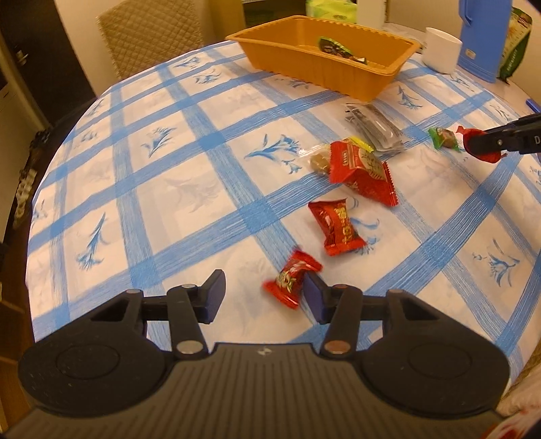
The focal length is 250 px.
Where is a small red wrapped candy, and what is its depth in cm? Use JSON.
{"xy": [292, 279], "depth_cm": 16.8}
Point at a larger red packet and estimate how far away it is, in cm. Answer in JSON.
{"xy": [363, 171], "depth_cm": 19.4}
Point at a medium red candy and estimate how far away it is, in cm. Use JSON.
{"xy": [336, 226], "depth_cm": 18.8}
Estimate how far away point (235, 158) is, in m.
0.265
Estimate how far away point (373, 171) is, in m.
0.196
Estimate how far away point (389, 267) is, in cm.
18.2
